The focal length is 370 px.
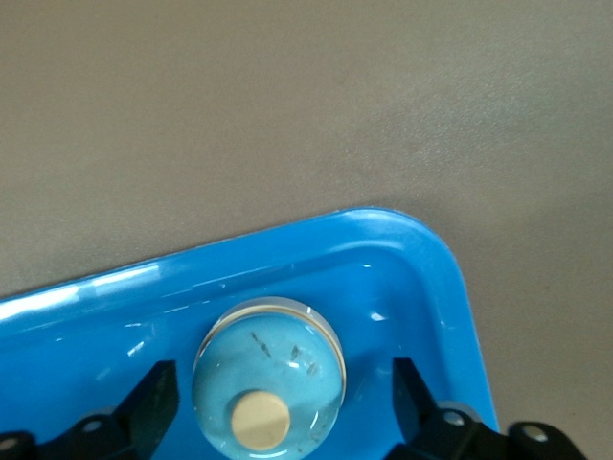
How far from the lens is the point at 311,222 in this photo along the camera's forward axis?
5.23 inches

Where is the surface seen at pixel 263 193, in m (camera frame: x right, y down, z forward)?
(-0.020, -0.017, 0.164)

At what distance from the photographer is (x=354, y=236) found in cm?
13.2

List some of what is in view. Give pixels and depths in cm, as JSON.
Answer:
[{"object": "light blue bell", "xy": [273, 378], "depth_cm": 12.9}]

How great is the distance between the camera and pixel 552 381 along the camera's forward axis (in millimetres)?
168

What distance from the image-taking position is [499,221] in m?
0.164

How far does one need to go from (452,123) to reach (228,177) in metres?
0.101

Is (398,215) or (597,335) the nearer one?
(398,215)

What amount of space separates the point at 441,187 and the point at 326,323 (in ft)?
0.256

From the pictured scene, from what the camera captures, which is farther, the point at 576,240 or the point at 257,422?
the point at 576,240

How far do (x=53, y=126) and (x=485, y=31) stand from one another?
0.194 m

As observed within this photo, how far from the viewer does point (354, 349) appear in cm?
16.5

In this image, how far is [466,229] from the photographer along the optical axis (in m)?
0.164

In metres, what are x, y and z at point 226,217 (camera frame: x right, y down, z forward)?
(-0.036, -0.006, 0.164)

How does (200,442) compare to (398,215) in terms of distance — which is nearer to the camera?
(398,215)

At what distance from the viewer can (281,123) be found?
0.162m

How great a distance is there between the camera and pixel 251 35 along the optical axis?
0.160 meters

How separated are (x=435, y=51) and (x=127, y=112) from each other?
13.7cm
